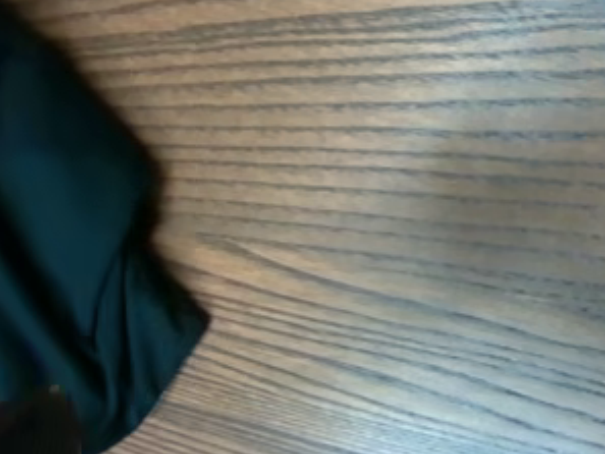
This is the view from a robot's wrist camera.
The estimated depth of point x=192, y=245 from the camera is 0.266 metres.
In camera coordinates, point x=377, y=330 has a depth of 0.241 metres.
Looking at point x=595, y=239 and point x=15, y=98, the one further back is point x=15, y=98.
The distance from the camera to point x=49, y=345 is 0.270 metres.
